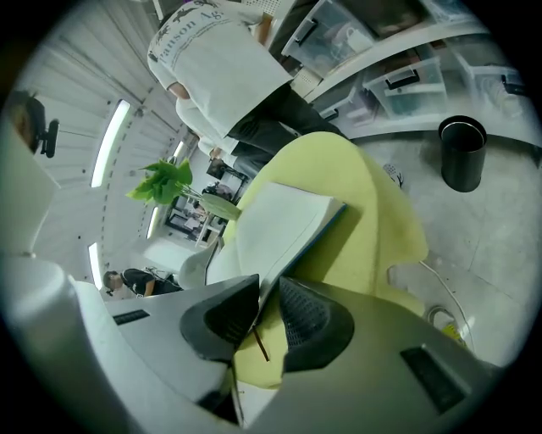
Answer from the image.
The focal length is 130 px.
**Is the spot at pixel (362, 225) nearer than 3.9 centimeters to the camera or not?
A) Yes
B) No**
B) No

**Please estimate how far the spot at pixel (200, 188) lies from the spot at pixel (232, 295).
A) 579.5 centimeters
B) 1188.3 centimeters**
A) 579.5 centimeters

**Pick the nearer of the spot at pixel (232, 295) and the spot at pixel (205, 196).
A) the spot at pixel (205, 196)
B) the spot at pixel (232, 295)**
B) the spot at pixel (232, 295)

